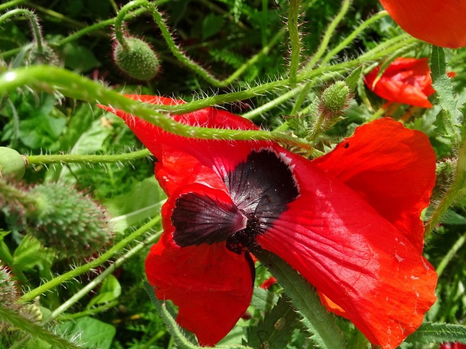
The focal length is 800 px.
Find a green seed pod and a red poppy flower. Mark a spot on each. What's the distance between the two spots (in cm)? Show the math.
Green seed pod: at (67, 220), depth ~ 22.4 cm
Red poppy flower: at (292, 221), depth ~ 24.6 cm
Gap across the image ~ 6.5 cm
Depth gap = 24.6 - 22.4 = 2.2 cm
Total distance = sqrt(gap across the image**2 + depth gap**2) = sqrt(6.5**2 + 2.2**2) = 6.9 cm
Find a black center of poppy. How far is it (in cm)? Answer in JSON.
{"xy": [247, 206], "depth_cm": 25.1}
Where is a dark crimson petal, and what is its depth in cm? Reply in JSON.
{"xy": [353, 256], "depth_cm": 23.7}
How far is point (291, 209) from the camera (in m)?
0.247
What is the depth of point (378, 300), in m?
0.234
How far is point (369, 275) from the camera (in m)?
0.235
